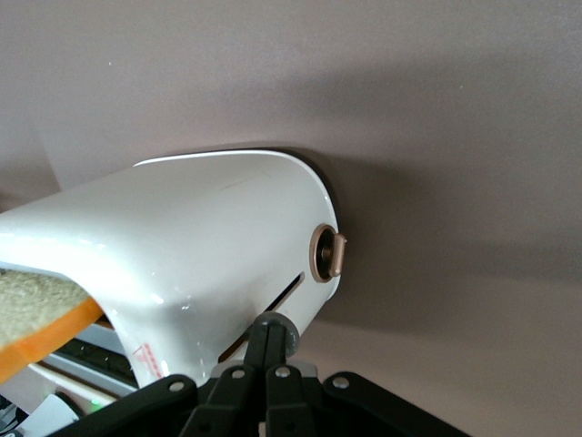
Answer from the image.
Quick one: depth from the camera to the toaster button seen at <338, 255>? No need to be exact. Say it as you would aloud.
Nine inches.

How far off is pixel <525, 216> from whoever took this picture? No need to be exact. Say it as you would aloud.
Eight inches.

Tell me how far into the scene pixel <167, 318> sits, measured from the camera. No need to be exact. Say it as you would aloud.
Six inches.

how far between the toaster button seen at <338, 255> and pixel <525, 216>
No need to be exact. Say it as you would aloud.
Five inches.

